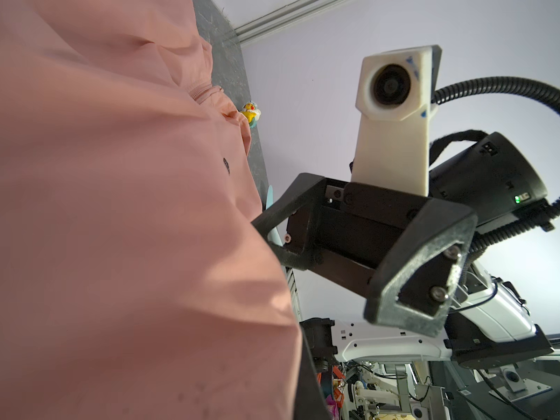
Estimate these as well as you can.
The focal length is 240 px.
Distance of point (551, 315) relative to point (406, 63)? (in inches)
37.5 inches.

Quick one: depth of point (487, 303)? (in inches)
11.7 inches.

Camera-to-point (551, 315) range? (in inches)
27.0 inches.

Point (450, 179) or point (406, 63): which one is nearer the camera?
Point (406, 63).

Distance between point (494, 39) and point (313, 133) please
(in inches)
19.3 inches.

